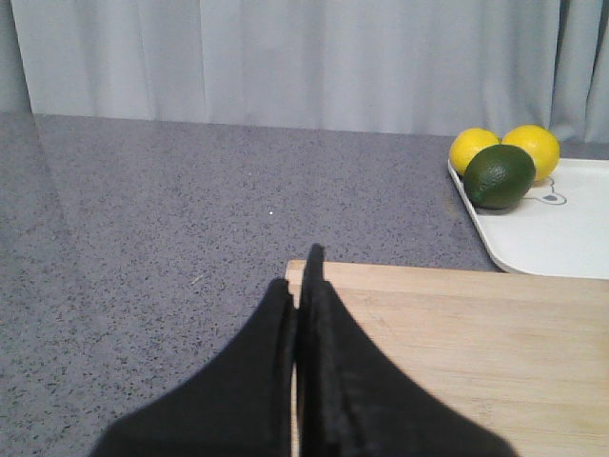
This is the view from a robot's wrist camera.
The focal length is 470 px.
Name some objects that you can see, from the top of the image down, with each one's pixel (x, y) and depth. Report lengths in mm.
yellow lemon: [471, 141], 563 mm
yellow lemon: [541, 145], 542 mm
white tray: [559, 227], 485 mm
wooden cutting board: [525, 358], 311 mm

